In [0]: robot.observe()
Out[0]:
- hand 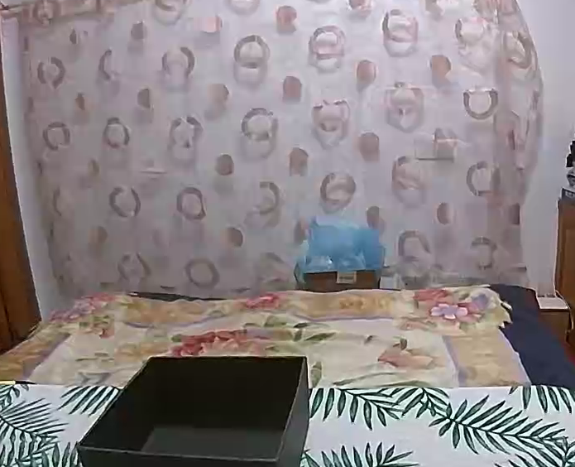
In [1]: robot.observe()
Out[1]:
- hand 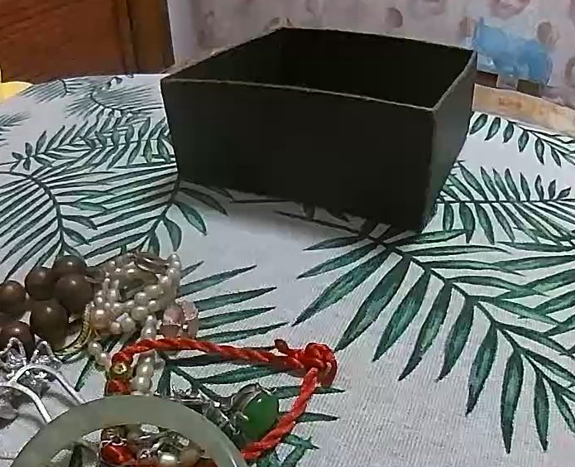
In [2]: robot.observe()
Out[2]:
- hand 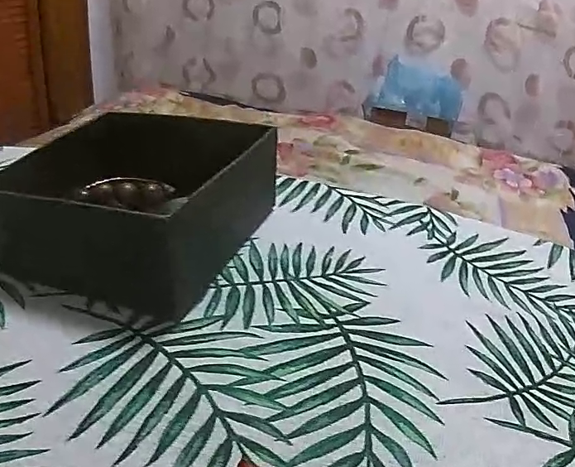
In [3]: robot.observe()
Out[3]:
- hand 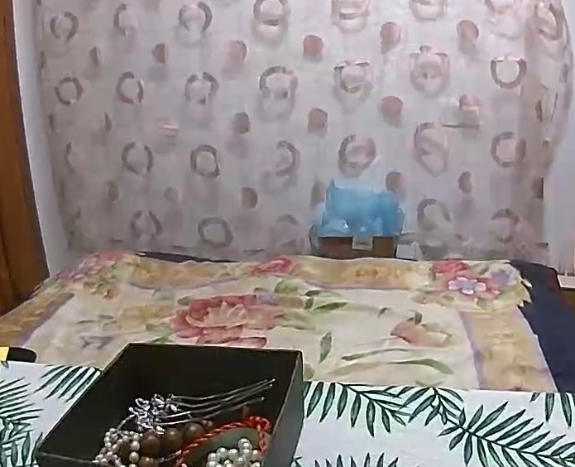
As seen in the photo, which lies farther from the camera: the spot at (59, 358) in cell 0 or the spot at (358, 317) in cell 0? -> the spot at (358, 317) in cell 0
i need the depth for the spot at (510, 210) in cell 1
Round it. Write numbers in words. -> twenty-three centimetres
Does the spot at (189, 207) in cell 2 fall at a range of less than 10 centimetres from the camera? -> no
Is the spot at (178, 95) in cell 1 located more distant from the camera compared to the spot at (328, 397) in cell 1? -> yes
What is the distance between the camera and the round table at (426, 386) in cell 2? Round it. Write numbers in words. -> twenty-one centimetres
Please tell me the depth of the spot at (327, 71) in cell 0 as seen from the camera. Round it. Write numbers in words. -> two hundred eleven centimetres
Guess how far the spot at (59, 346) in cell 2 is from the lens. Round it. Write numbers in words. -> twenty-two centimetres
